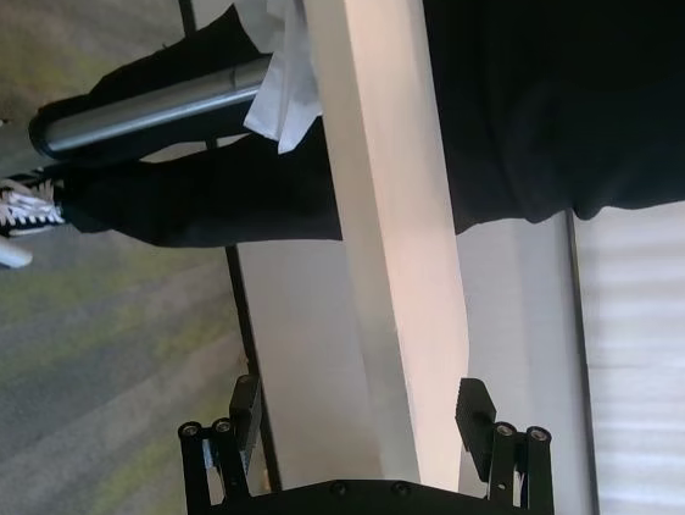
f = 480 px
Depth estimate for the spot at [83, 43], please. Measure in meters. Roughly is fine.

About 1.05 m from the camera.

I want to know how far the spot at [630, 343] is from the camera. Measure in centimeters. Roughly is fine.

Approximately 119 cm.

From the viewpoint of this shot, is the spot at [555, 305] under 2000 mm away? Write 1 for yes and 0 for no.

1

